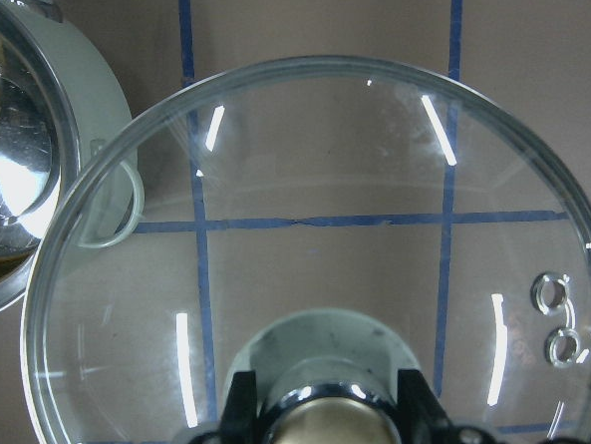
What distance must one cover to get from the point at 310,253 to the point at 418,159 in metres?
0.135

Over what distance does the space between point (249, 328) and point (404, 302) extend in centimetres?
15.6

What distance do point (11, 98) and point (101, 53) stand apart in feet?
0.269

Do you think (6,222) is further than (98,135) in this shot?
Yes

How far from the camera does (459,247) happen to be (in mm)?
449

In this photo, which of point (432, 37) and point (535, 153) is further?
point (432, 37)

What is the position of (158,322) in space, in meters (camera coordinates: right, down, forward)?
(-0.124, 0.092, 0.418)

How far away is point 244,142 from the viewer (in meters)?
0.415

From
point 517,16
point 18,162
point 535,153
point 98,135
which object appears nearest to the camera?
point 535,153

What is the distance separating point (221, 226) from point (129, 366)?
0.483ft

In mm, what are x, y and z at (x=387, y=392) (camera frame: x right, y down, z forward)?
(28, 52, 140)

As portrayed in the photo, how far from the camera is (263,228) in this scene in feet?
1.443

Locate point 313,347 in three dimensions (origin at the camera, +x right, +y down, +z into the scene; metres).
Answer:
(0.006, 0.041, 0.148)

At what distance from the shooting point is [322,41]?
405 mm

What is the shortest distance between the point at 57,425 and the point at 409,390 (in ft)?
0.484

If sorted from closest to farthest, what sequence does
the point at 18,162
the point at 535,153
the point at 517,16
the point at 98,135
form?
the point at 535,153 → the point at 98,135 → the point at 18,162 → the point at 517,16

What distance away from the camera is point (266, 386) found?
145 millimetres

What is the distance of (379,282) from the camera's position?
0.453 metres

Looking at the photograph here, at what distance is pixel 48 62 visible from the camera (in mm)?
280

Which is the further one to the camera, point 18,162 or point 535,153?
point 18,162

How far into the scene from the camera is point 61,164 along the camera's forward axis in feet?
0.979

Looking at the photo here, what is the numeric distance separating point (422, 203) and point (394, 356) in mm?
308

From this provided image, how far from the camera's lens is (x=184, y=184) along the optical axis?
0.419 m
